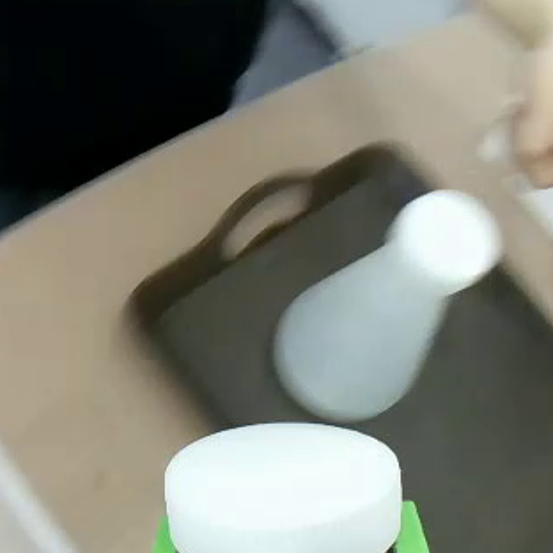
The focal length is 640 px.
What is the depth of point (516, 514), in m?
0.474
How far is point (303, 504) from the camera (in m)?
0.121
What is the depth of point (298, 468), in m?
0.132
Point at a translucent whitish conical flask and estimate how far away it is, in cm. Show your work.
Location: (357, 334)
Edges: (355, 263), (428, 349)
Apparent size = √((428 - 355)² + (349 - 263)²) = 113 px
Real size ≈ 7.1 cm
Depth = focal length · real size / apparent size = 640 · 7.1 / 113 = 40.2 cm
